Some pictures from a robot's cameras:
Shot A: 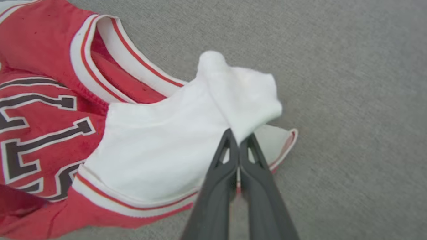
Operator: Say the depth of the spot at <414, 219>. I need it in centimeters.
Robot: The depth is 14.7 cm.
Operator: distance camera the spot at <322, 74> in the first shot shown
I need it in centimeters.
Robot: Looks like 18.5 cm.
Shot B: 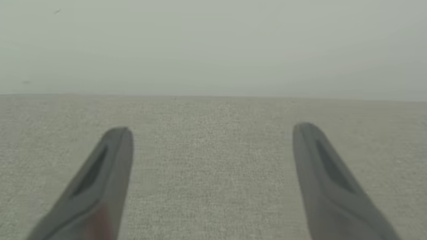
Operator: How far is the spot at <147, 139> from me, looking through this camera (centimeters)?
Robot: About 36.1 cm.
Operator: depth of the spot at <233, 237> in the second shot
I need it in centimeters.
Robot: Its depth is about 26.2 cm.
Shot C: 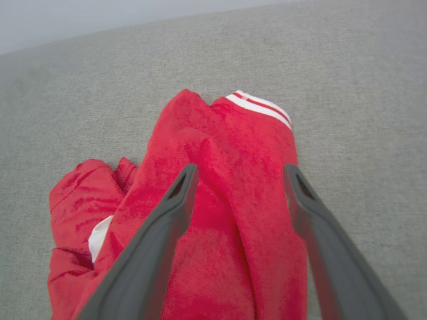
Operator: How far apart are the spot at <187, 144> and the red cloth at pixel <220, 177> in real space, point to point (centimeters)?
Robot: Estimated: 3.8 cm.
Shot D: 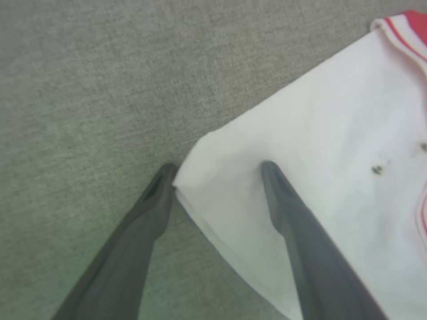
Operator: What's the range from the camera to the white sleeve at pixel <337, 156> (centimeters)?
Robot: I'd say 10.3 cm.
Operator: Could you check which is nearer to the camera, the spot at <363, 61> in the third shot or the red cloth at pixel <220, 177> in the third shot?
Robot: The red cloth at pixel <220, 177> in the third shot is closer.
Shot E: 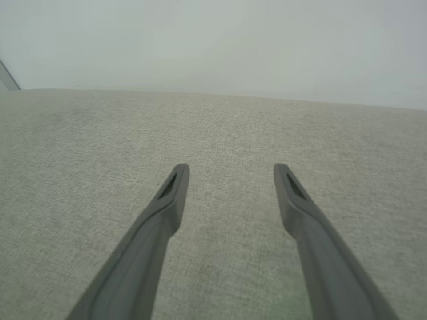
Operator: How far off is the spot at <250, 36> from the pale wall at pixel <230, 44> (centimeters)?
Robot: 4.3 cm
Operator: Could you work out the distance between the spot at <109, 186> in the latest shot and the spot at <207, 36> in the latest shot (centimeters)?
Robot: Straight line: 36.7 cm.
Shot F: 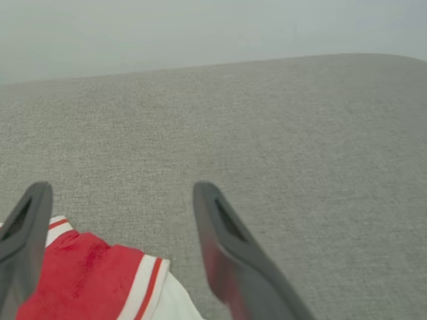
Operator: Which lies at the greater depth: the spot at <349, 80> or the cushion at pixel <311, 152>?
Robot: The more distant is the spot at <349, 80>.
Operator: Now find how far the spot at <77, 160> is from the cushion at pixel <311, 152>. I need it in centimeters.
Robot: 18.2 cm or so.
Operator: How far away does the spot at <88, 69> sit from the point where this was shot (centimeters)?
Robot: 56.8 cm or so.
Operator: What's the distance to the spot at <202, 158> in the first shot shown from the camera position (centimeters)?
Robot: It's roughly 11.3 cm from the lens.
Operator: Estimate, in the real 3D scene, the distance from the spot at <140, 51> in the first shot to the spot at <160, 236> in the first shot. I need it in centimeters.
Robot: Straight line: 15.8 cm.
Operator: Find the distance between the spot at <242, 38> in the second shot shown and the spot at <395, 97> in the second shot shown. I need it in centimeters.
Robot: About 26.1 cm apart.
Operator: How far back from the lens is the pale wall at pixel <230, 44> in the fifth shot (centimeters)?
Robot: Looks like 42.4 cm.
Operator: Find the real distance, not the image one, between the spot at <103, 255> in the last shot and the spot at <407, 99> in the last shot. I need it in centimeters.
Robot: About 32.1 cm.
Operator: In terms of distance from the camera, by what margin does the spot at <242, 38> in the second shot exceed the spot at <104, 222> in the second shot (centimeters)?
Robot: Just about 49.3 cm.
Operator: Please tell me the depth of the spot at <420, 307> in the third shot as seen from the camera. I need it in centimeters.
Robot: 12.7 cm or so.
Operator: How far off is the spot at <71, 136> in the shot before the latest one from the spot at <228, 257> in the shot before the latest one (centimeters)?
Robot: My estimate is 23.1 cm.
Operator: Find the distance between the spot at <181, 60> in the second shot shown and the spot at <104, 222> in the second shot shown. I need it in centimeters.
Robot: Somewhere around 52.1 cm.
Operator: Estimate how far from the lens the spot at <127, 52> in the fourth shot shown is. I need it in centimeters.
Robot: I'd say 9.5 cm.
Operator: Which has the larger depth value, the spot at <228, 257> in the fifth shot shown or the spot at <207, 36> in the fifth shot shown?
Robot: Probably the spot at <207, 36> in the fifth shot shown.
